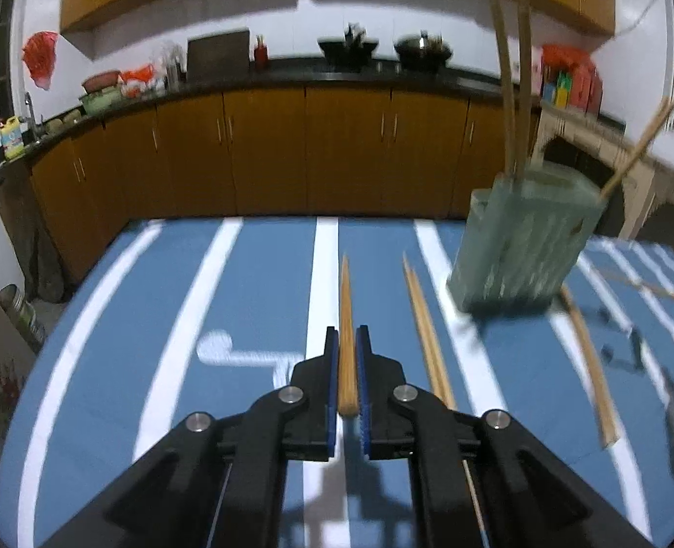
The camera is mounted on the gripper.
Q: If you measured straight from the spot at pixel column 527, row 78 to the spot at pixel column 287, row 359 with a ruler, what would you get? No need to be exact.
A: 28 centimetres.
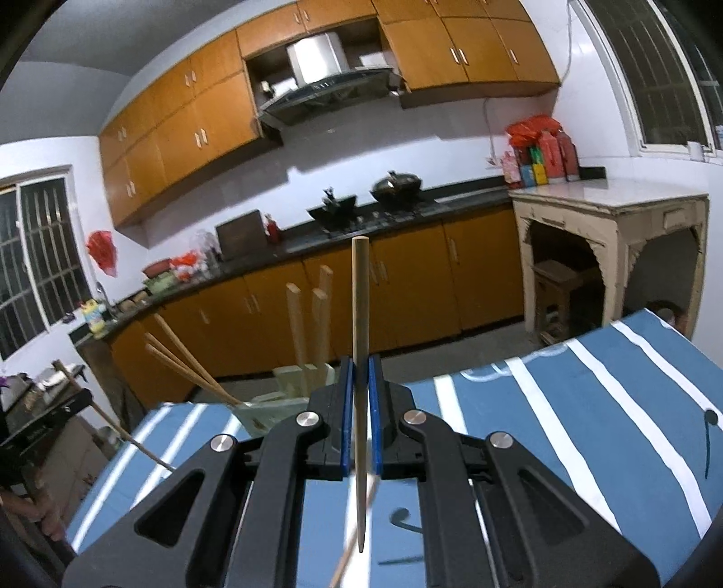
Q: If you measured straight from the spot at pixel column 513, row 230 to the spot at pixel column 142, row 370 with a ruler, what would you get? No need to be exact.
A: 233 centimetres.
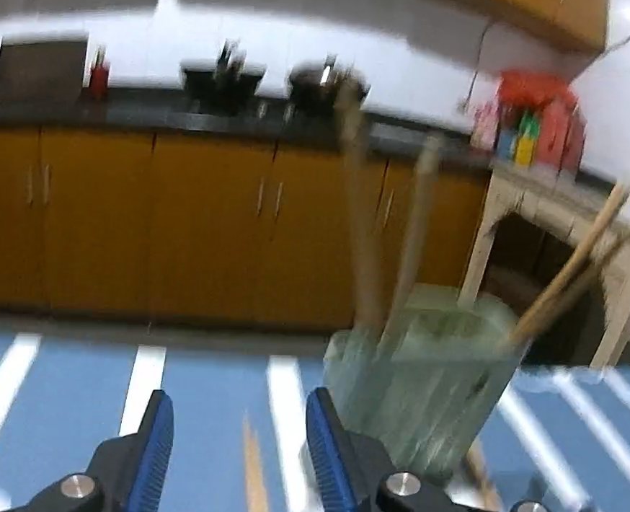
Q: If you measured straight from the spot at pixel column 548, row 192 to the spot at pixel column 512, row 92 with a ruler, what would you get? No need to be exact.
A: 97 centimetres.
